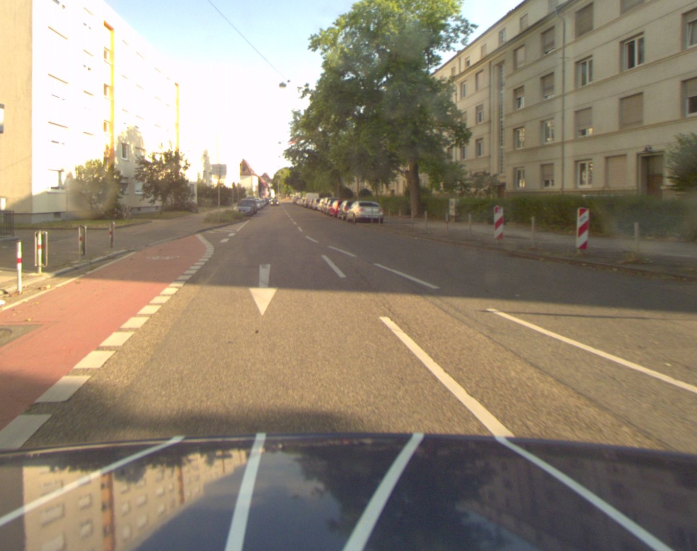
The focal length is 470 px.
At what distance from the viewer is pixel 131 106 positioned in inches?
1351

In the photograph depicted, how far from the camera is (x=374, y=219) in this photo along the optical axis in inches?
1129

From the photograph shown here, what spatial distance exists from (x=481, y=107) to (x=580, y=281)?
120 feet

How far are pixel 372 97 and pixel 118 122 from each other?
63.2 ft

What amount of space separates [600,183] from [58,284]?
93.8 feet

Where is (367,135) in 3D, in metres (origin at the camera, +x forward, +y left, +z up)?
(30.99, -1.03, 9.39)

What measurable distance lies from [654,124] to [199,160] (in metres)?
48.5

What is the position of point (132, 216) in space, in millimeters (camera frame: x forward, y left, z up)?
(30243, 15311, 3969)

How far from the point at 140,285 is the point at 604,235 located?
16.5m

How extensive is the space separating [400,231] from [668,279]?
12563 millimetres

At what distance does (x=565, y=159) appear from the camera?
31.6 meters

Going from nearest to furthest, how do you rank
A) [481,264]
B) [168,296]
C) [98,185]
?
[168,296] < [481,264] < [98,185]

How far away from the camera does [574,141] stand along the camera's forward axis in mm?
30569

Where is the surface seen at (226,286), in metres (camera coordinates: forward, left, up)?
(8.94, 2.45, -0.22)

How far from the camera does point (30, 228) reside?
2052 centimetres

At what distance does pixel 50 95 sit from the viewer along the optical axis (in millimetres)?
22925

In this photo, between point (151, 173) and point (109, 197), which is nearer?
point (109, 197)

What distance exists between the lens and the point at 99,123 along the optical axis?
94.5 ft

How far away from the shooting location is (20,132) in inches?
837

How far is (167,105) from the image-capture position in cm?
4364

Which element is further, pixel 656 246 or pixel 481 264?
pixel 656 246

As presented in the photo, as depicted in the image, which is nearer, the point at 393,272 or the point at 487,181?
the point at 393,272

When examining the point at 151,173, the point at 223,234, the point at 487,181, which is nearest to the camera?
the point at 223,234
